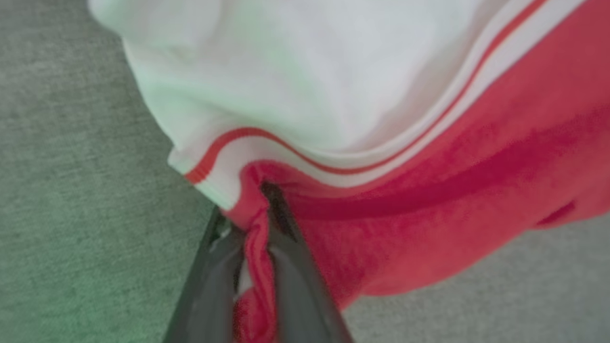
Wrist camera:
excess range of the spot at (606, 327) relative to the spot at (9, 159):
87 millimeters.
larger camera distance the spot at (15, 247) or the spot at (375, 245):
The spot at (375, 245).
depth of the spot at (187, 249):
92 millimeters.
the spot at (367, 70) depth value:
97 millimeters.
